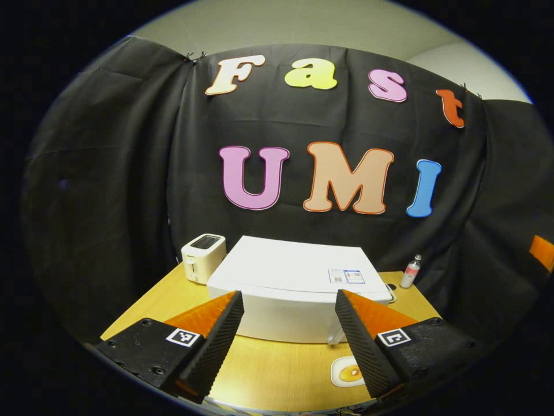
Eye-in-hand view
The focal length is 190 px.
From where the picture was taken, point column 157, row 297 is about 464 mm away.
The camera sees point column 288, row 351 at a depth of 337 mm.
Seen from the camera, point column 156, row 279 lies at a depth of 737 mm.
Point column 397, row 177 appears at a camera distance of 610 mm.
